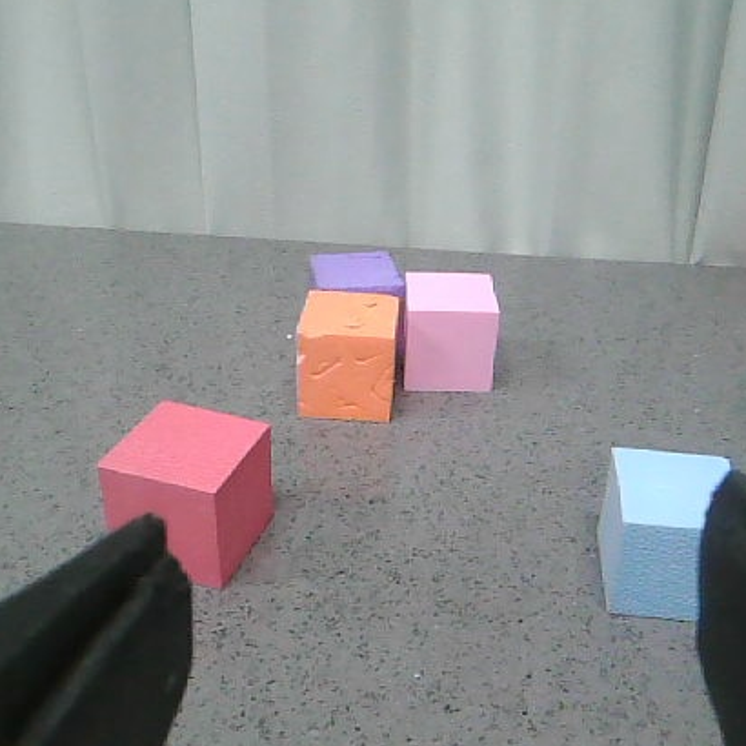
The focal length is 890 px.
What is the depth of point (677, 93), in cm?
75.0
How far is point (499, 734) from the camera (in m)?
0.376
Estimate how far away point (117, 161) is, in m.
0.777
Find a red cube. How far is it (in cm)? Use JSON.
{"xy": [188, 492], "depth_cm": 40.8}
